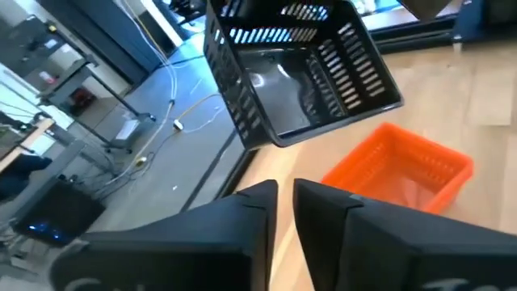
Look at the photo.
Prompt: How would the gripper need to translate, in its own coordinates, for its tips to touch the lifted black basket at pixel (300, 69)? Roughly is fine.
Response: 3 cm right; 4 cm up; 17 cm forward

